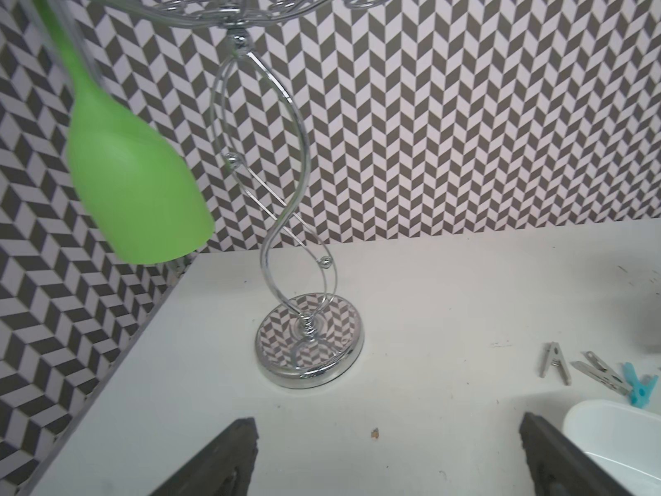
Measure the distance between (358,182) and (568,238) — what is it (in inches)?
17.62

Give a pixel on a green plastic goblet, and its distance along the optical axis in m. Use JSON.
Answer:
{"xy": [134, 185], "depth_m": 0.243}

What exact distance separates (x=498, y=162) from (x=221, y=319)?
57.7 cm

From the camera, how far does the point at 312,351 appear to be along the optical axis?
36.0 cm

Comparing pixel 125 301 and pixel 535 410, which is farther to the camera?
pixel 125 301

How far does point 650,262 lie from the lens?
42.9cm

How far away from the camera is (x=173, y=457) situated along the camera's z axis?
0.999 ft

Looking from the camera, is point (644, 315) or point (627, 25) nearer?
point (644, 315)

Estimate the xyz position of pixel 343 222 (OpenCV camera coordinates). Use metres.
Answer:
(0.034, -0.049, 0.600)

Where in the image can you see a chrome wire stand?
(307, 348)

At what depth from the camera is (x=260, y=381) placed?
14.08 inches

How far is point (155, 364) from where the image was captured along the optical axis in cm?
41.1

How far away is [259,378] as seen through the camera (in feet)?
1.184

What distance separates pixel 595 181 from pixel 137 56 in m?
0.851

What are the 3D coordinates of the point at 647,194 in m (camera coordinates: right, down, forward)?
(0.715, -0.119, 0.531)

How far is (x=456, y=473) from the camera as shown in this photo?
24.1 centimetres

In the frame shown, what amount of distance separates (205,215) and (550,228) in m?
0.644

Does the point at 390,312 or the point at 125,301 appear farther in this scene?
the point at 125,301

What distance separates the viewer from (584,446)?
220mm
